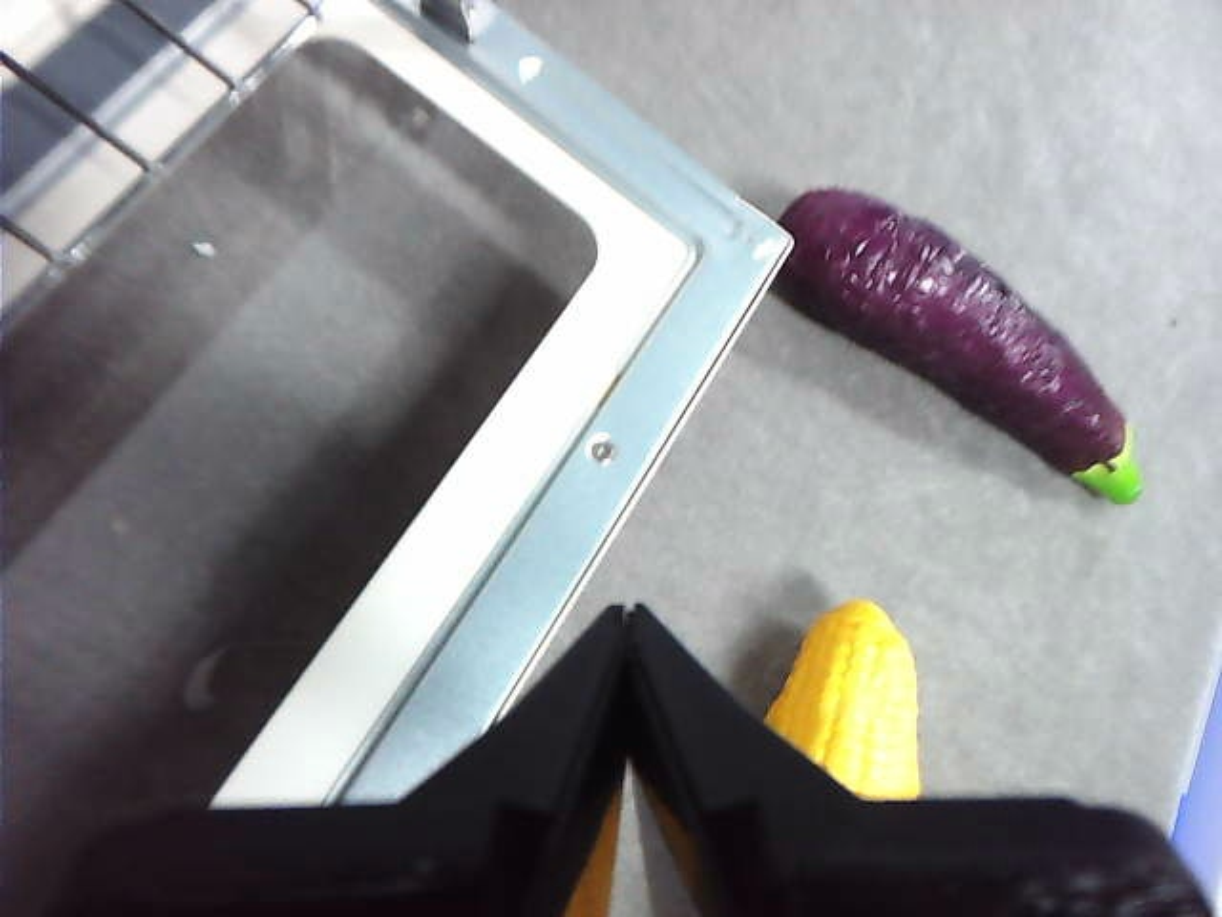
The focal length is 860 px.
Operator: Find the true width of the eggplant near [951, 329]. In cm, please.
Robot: 4.1 cm
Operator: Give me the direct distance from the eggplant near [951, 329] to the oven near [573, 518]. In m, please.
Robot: 0.154 m
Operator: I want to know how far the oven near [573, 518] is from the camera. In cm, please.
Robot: 20.7 cm
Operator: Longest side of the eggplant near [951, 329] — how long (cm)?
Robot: 14.7 cm
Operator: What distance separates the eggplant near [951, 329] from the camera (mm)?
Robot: 285 mm
